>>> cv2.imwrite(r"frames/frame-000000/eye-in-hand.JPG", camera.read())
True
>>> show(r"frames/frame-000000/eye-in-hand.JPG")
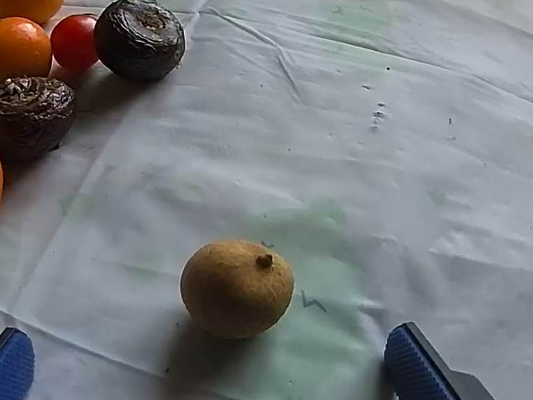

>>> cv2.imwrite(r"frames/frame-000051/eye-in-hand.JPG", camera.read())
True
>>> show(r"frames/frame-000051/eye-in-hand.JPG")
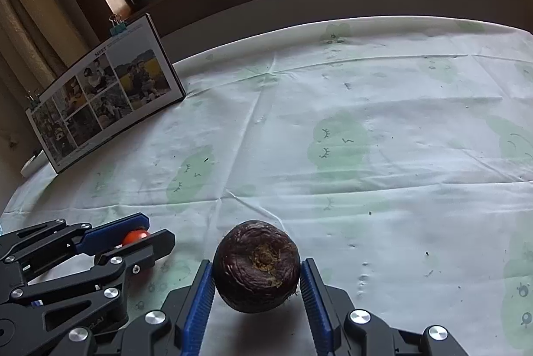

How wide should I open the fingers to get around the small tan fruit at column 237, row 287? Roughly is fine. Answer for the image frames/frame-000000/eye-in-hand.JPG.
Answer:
1 in
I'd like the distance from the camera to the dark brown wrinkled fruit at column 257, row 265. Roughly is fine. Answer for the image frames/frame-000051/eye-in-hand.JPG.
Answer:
4 in
